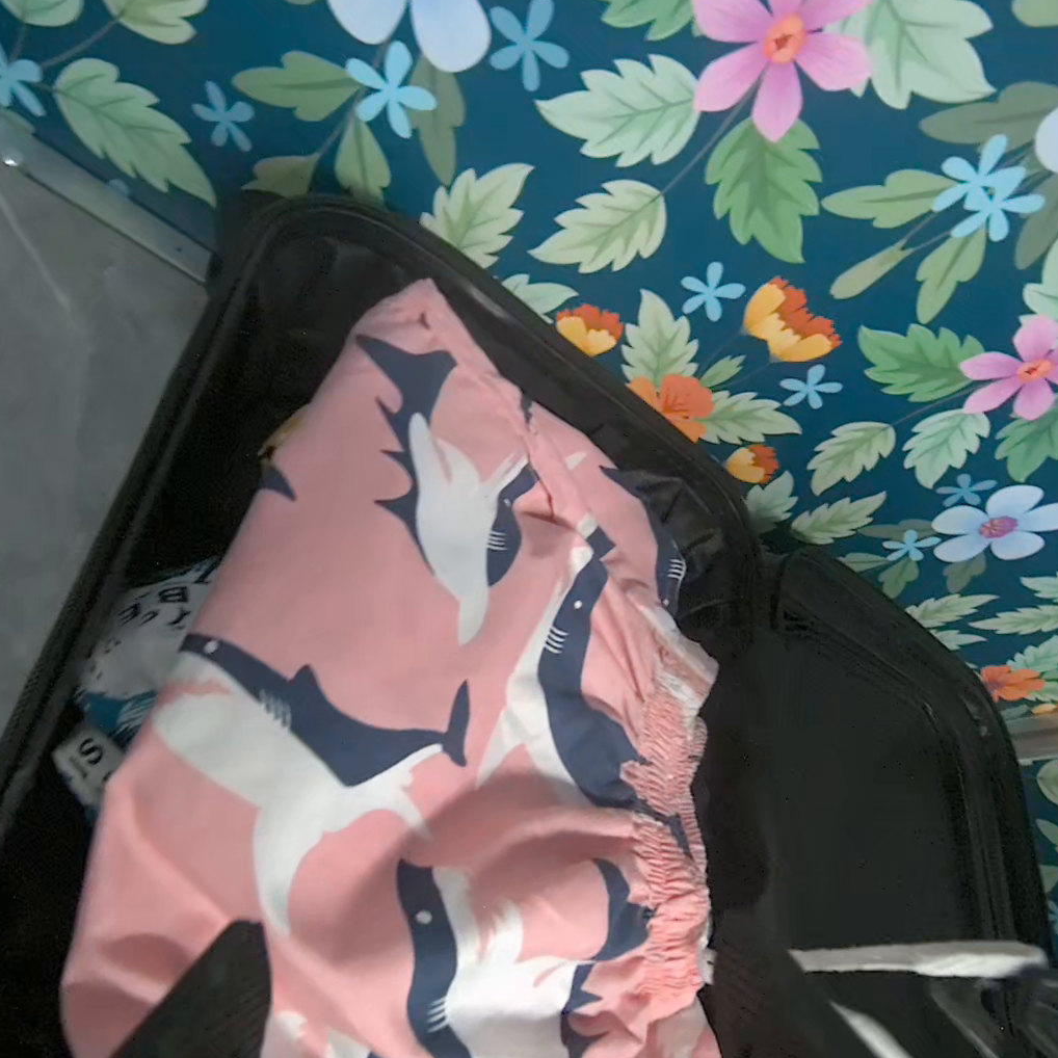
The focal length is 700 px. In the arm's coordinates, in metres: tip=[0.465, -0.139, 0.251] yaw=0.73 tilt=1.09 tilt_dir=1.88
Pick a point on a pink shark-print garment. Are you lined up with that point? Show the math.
Pink shark-print garment: pixel (405, 775)
Spot straight below the gripper: (107, 951)
Error right in the image ≈ 0.054 m
Error up in the image ≈ 0.047 m
Image right, in the arm's axes = (cos(yaw), sin(yaw)) = (cos(0.73), sin(0.73)) = (0.745, 0.667)
Image up, in the arm's axes = (-sin(yaw), cos(yaw)) = (-0.667, 0.745)
Move = error right × image right + error up × image up = 0.054 × (0.745, 0.667) + 0.047 × (-0.667, 0.745) = (0.009, 0.071) m
New position = tip + move = (0.465, -0.139) + (0.009, 0.071) = (0.474, -0.068) m
Length of the move = √(0.009² + 0.071²) = 0.072 m
Lined up (within 0.02 m)? 0.072 ≥ 0.02, so no
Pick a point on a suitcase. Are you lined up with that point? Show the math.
Suitcase: pixel (855, 793)
Spot straight below the gripper: (107, 951)
Error right in the image ≈ 0.409 m
Error up in the image ≈ 0.079 m
Image right, in the arm's axes = (cos(yaw), sin(yaw)) = (cos(0.73), sin(0.73)) = (0.745, 0.667)
Image up, in the arm's axes = (-sin(yaw), cos(yaw)) = (-0.667, 0.745)
Move = error right × image right + error up × image up = 0.409 × (0.745, 0.667) + 0.079 × (-0.667, 0.745) = (0.252, 0.332) m
New position = tip + move = (0.465, -0.139) + (0.252, 0.332) = (0.717, 0.193) m
Length of the move = √(0.252² + 0.332²) = 0.417 m
Lined up (within 0.02 m)? 0.417 ≥ 0.02, so no
